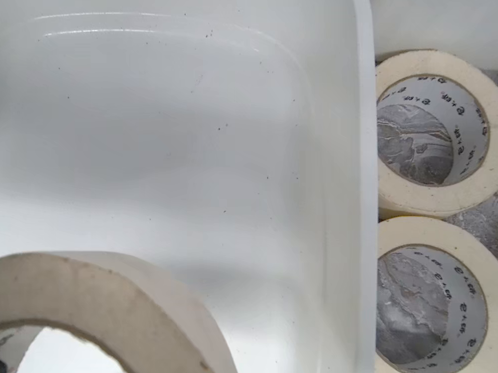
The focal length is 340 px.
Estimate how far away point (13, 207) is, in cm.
28.5
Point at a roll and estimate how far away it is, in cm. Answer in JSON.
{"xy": [444, 116], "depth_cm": 27.2}
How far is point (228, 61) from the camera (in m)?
0.30
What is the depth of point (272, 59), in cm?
29.2
